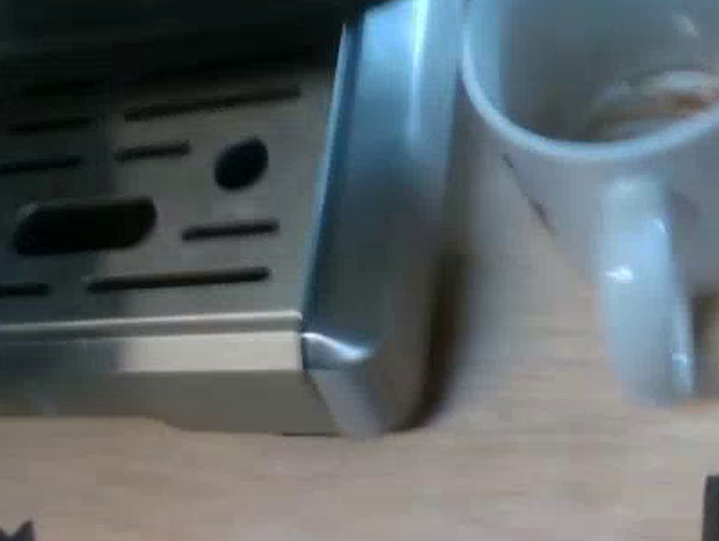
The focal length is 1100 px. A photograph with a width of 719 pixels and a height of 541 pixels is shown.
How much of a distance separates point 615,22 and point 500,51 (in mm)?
48

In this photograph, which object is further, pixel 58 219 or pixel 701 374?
pixel 58 219

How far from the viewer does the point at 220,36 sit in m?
0.371

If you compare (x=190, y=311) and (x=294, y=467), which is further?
(x=294, y=467)

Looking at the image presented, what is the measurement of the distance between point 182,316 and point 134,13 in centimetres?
11.5

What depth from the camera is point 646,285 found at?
263 mm

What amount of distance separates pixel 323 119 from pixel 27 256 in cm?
10.9

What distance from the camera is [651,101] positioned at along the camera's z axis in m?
0.347

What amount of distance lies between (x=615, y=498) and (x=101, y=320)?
0.164m

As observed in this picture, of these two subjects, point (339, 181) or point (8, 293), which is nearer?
point (339, 181)

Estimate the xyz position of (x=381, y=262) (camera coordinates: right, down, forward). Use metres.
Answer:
(0.006, -0.002, 0.320)

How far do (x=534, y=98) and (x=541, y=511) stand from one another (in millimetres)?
121

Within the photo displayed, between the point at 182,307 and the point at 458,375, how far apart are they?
0.296 feet

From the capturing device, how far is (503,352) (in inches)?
13.74

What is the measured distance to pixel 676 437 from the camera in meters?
0.318

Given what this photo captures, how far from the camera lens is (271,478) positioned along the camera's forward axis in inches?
14.20

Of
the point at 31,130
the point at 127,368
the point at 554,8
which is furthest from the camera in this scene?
the point at 31,130

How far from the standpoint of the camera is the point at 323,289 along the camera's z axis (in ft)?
1.041

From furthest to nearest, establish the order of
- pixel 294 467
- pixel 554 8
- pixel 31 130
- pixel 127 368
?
pixel 31 130
pixel 294 467
pixel 127 368
pixel 554 8

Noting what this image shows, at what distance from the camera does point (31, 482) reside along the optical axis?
0.396 m

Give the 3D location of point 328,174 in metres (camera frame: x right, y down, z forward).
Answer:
(-0.009, -0.029, 0.332)

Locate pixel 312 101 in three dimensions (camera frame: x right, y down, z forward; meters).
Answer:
(-0.015, -0.052, 0.346)

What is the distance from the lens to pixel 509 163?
0.958 feet
